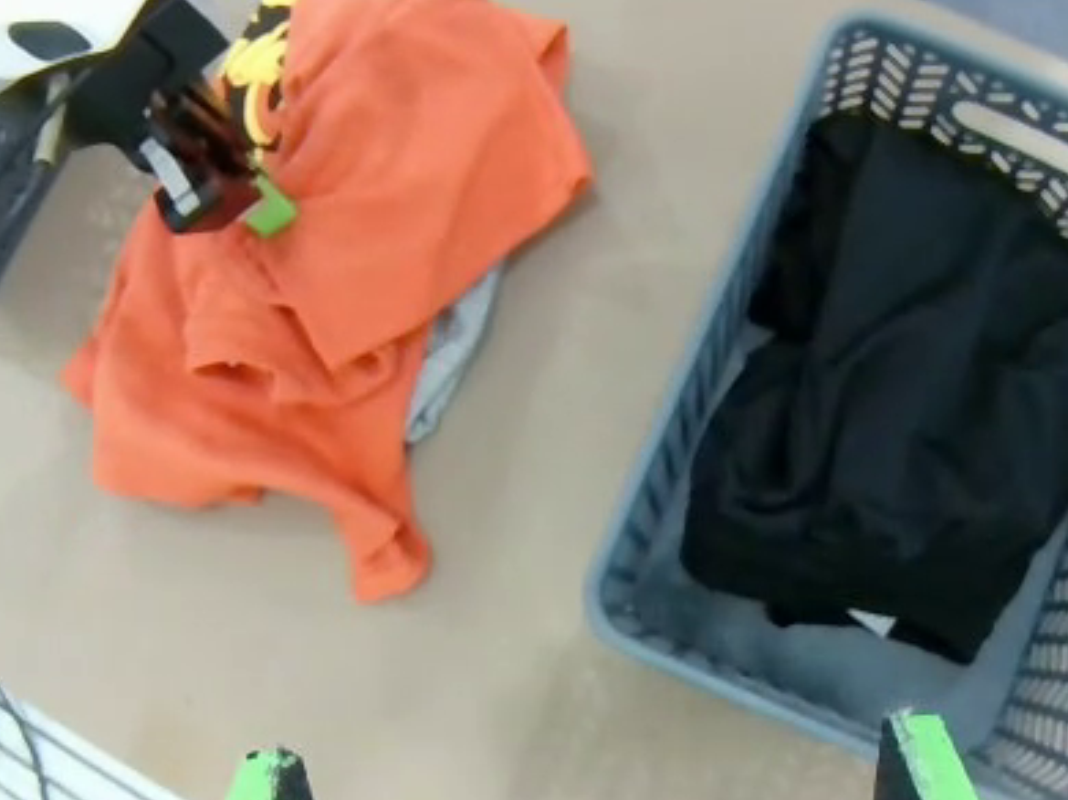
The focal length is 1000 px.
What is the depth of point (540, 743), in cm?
49.6
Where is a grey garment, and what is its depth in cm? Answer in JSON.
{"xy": [458, 330], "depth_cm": 49.5}
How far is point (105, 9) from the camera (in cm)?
25.8
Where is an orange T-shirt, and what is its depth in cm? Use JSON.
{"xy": [245, 365], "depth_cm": 48.3}
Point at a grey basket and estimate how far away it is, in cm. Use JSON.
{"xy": [1041, 708], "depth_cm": 43.6}
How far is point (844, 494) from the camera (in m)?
0.378
